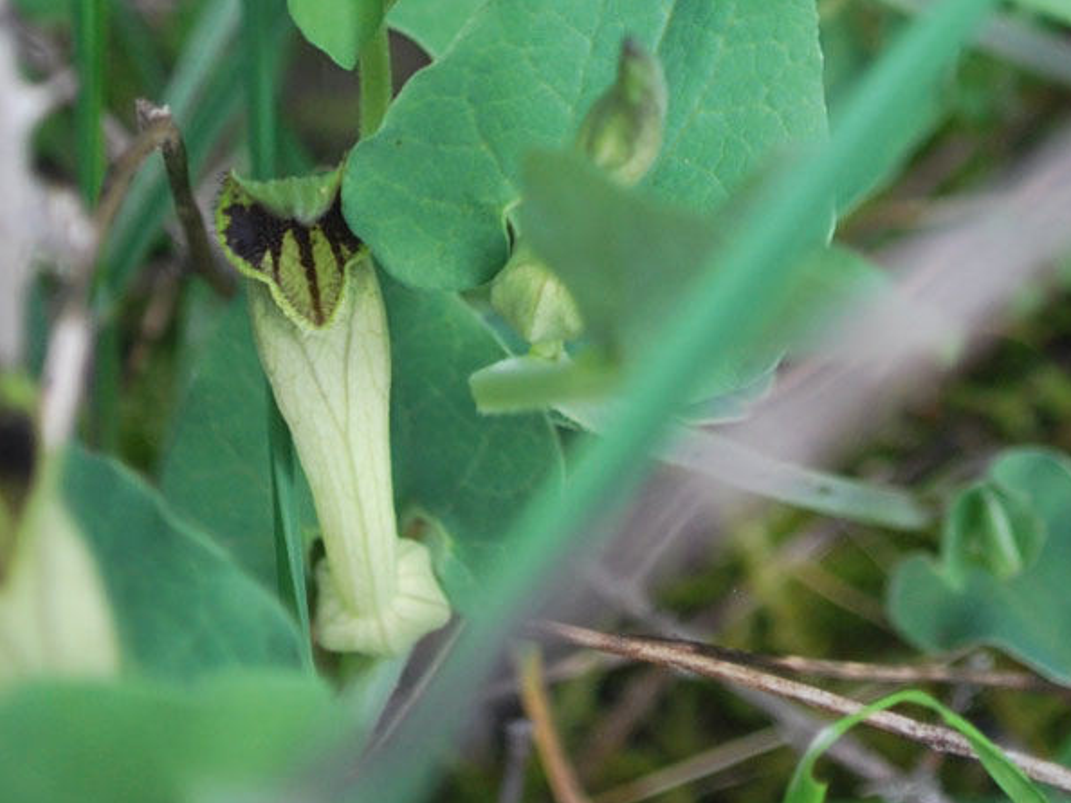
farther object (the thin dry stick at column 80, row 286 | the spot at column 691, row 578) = The spot at column 691, row 578
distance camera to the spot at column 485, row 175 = 19 centimeters
